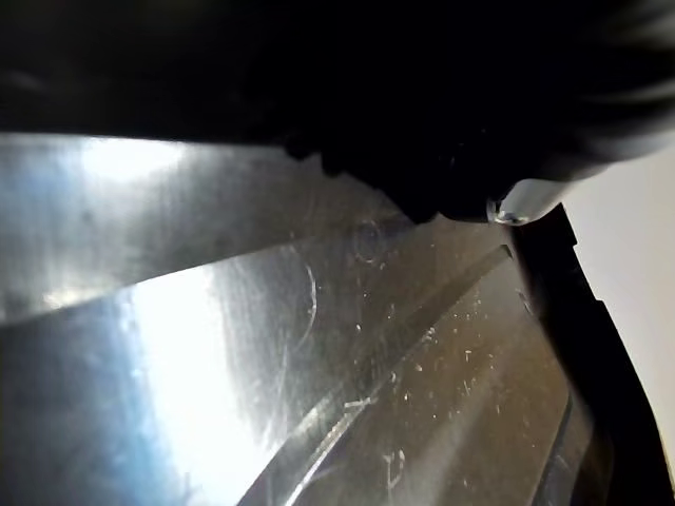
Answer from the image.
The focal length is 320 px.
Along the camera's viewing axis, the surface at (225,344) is 3 in out.
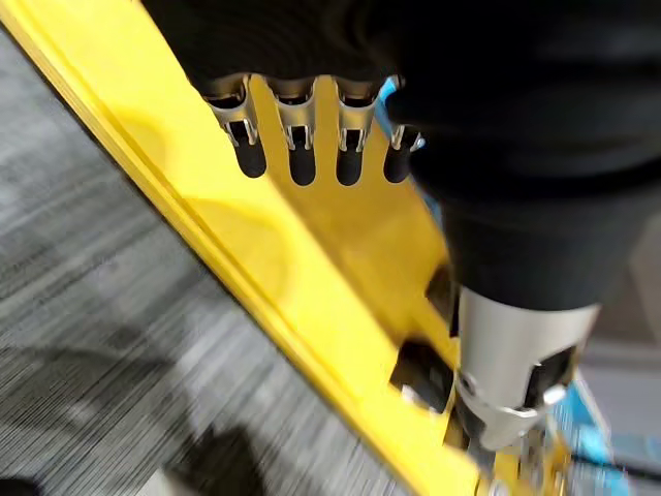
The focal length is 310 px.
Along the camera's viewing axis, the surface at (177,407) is 20 in out.
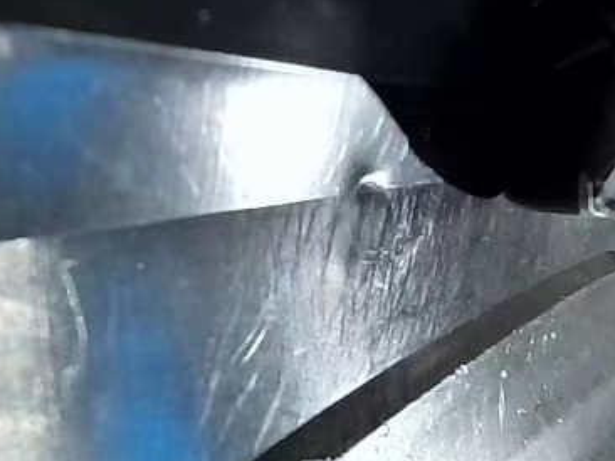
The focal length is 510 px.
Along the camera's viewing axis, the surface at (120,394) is 3 in out.
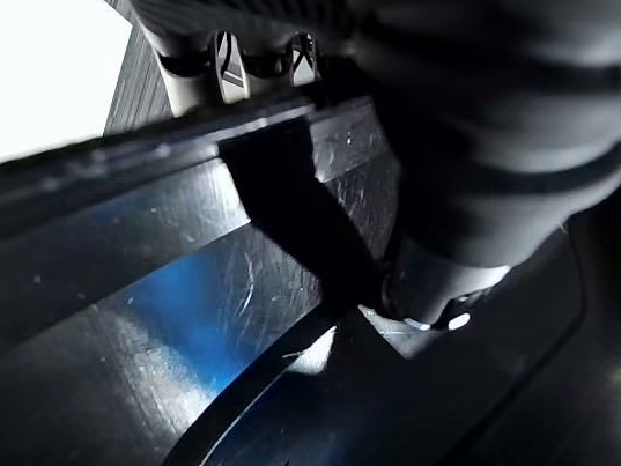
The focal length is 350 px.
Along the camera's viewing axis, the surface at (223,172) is 3 in out.
